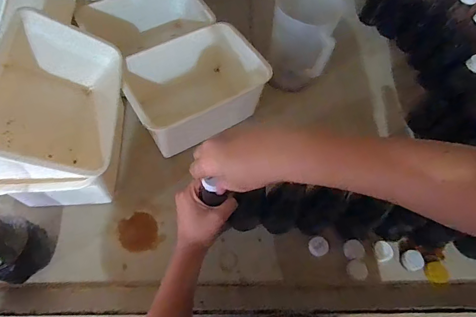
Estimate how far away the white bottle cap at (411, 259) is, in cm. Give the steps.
Edges: (400, 260), (424, 260)
Actual span ≈ 4.2 cm
Span in pixels = 424 - 400 = 24 px
Focal length ≈ 330 px
Distance from the camera = focal length × actual span / span in pixels = 330 × 4.2 / 24 = 57.8 cm
